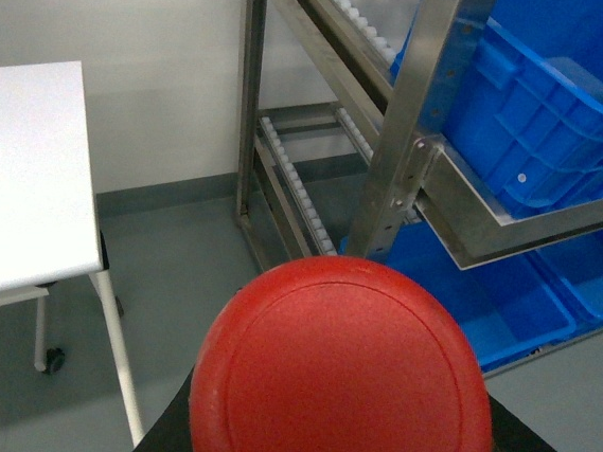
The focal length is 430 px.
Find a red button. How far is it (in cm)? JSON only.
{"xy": [340, 363], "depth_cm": 6.5}
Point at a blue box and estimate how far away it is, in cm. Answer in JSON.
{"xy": [534, 104], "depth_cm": 45.0}
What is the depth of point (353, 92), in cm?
65.0
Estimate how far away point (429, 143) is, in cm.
54.7
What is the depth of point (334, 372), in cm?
6.5
